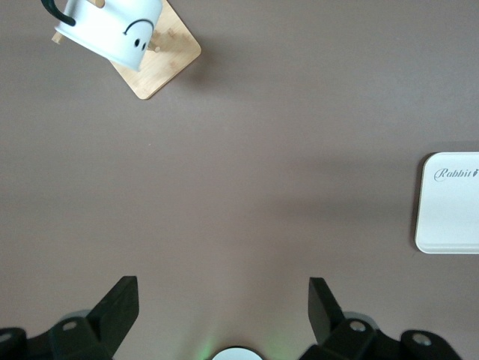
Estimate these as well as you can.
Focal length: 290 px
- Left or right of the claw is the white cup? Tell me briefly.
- Left for the white cup.
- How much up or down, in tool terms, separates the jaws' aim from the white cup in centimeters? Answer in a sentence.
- Jog 20.3 cm up.
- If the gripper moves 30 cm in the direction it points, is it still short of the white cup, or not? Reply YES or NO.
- NO.
